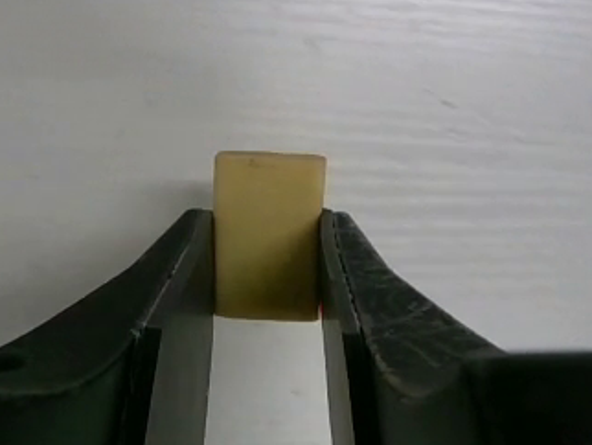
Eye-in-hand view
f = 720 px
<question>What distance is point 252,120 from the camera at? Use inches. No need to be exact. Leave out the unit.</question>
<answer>7</answer>
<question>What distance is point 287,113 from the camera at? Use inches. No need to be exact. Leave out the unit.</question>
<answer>7</answer>
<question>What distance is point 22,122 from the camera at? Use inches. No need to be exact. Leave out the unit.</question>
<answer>7</answer>
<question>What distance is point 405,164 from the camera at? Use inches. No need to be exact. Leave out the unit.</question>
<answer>8</answer>
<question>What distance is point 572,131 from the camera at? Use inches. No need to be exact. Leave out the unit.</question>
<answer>8</answer>
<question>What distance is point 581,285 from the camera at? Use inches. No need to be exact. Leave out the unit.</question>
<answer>8</answer>
